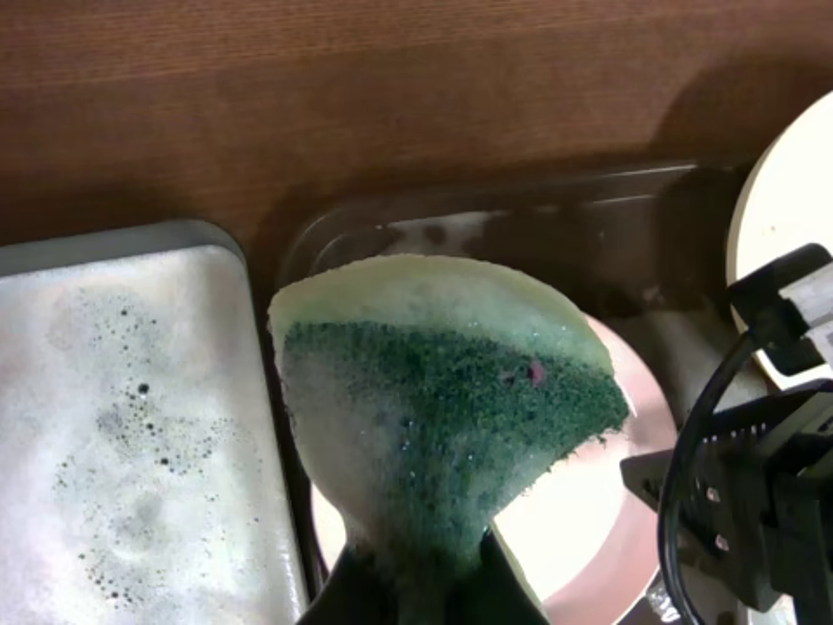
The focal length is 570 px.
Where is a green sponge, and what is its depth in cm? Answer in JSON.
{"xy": [445, 365], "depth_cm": 7.6}
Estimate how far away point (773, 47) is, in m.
0.322
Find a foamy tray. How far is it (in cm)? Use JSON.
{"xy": [73, 424], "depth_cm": 26.8}
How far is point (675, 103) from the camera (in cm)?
31.4
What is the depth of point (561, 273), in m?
0.301
